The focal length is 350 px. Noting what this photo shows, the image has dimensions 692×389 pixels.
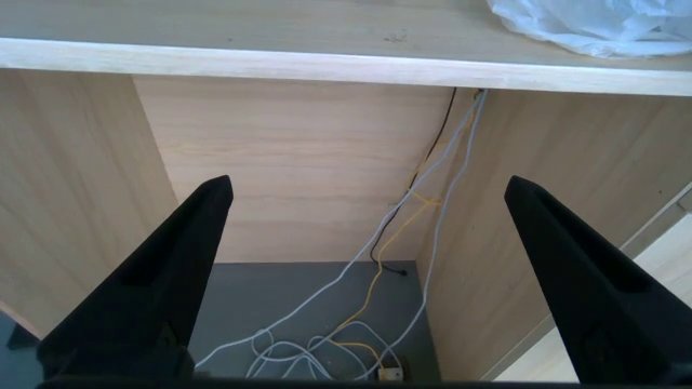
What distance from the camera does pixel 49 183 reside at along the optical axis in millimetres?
494

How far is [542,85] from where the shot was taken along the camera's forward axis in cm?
23.8

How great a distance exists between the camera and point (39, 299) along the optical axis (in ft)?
1.602

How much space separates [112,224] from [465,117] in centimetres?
74.0

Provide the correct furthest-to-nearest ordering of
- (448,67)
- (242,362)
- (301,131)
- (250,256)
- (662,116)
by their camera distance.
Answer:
(250,256) > (242,362) > (301,131) > (662,116) > (448,67)

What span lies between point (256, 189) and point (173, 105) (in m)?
0.287

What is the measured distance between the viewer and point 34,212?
468 mm

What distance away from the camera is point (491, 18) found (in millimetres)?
288

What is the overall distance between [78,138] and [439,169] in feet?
2.494

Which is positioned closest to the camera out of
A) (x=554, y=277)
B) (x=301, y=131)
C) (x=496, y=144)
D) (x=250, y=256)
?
(x=554, y=277)

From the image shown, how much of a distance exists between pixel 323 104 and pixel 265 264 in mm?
620

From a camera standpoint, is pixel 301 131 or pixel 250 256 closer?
pixel 301 131

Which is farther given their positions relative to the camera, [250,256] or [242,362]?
[250,256]

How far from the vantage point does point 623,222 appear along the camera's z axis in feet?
1.494

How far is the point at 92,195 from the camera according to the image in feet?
1.939

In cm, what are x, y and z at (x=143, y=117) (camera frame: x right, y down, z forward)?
(-43.2, -19.6, 75.0)

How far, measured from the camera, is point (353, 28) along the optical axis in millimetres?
247

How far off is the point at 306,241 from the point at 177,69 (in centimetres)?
93.2

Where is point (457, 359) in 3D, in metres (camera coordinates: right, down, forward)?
(0.274, 0.378, 0.927)

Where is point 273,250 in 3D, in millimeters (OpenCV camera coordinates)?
(-240, 127, 1138)

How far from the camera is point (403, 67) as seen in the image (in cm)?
21.8

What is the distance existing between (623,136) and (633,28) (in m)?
0.258

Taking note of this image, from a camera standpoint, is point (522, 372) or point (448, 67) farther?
point (522, 372)
